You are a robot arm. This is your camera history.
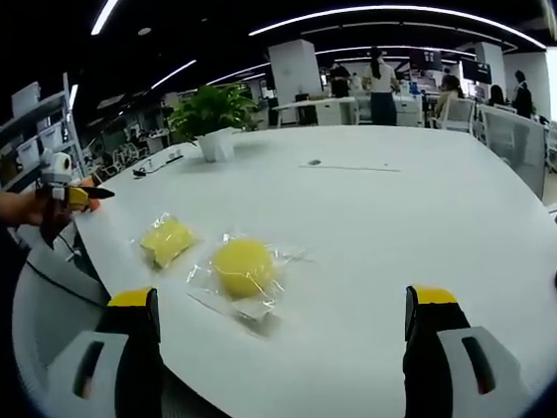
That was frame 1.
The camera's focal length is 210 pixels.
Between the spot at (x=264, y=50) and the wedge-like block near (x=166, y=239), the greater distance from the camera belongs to the spot at (x=264, y=50).
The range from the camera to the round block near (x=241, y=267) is 252 millimeters.
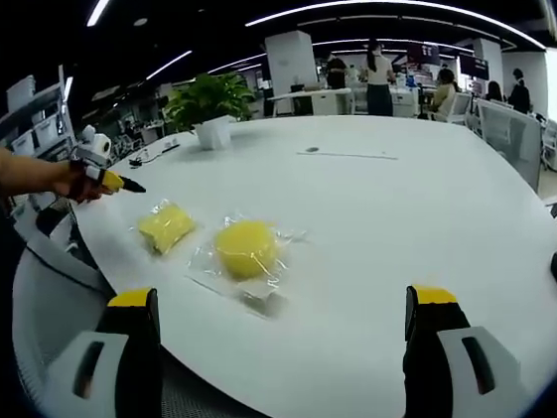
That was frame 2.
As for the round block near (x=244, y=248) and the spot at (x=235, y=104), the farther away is the spot at (x=235, y=104).
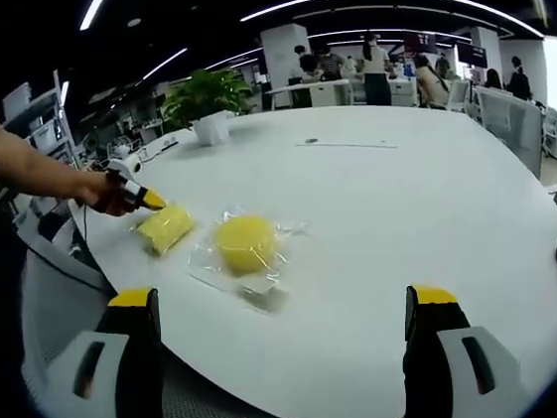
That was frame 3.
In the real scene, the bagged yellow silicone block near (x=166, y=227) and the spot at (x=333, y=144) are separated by 512 millimeters, point to point.
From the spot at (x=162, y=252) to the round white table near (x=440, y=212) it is 466 millimeters.
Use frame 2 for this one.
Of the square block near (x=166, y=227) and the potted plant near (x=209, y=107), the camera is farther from the potted plant.
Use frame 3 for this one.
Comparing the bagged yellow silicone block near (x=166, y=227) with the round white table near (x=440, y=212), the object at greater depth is the bagged yellow silicone block.
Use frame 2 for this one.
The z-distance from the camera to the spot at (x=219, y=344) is 180 millimeters.
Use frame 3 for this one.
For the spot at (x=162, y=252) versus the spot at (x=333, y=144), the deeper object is the spot at (x=333, y=144).
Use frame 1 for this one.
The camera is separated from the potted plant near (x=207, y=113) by 722 millimeters.
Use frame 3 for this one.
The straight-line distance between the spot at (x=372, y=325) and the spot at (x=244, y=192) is 357 millimeters.
